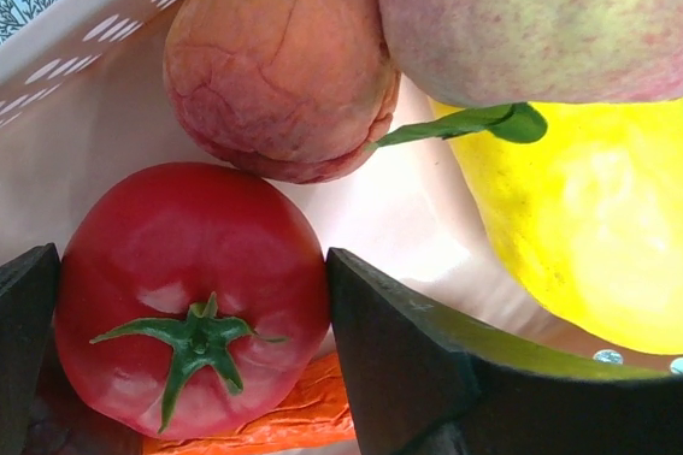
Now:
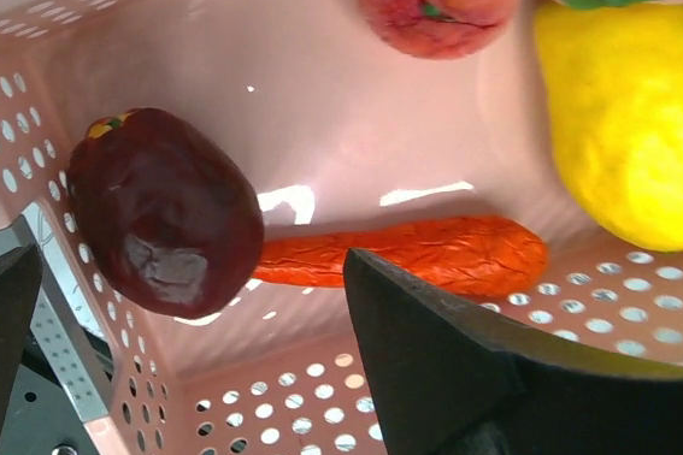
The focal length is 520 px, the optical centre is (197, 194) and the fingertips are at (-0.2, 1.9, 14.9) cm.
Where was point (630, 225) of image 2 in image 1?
[602, 332]
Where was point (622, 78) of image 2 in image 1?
[545, 167]
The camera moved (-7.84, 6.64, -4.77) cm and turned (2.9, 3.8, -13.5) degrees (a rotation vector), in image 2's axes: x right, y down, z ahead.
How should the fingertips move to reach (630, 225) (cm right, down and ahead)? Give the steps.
Match in image 1: (602, 332)
Lens distortion: small
With the camera's turn undone = (602, 332) rotated by (-2.9, -3.8, 13.5) degrees = (512, 438)
Shift in y = 438 − 225 = 213 px
Pixels from centre = 438 − 194 = 244 px
Depth = (focal length × move down − pixels from centre × move ahead) / shift = (520 × 6.64 − 244 × (-4.77)) / 213 = (3452.8 − (-1163.88)) / 213 = 4616.68 / 213 = 21.7 cm
Right of the camera ≈ 18.4 cm
Down from the camera ≈ 1.3 cm
Offset = (right, down, depth) − fingertips = (18.4, 1.3, 21.7) − (-0.2, 1.9, 14.9) = (18.6, -0.6, 6.8) cm
Is that point where the fingertips would close? no
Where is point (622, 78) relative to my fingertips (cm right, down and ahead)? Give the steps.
Match in image 1: (545, 167)
Lens distortion: small
With the camera's turn undone = (545, 167) rotated by (-2.9, -3.8, 13.5) degrees = (492, 269)
Shift in y = 269 − 78 = 191 px
Pixels from centre = 269 − 194 = 75 px
Depth = (focal length × move down − pixels from centre × move ahead) / shift = (520 × 6.64 − 75 × (-4.77)) / 191 = (3452.8 − (-357.75)) / 191 = 3810.55 / 191 = 20.0 cm
Right of the camera ≈ 16.6 cm
Down from the camera ≈ -4.5 cm
Offset = (right, down, depth) − fingertips = (16.6, -4.5, 20.0) − (-0.2, 1.9, 14.9) = (16.8, -6.4, 5.1) cm
Is that point where the fingertips would close? no
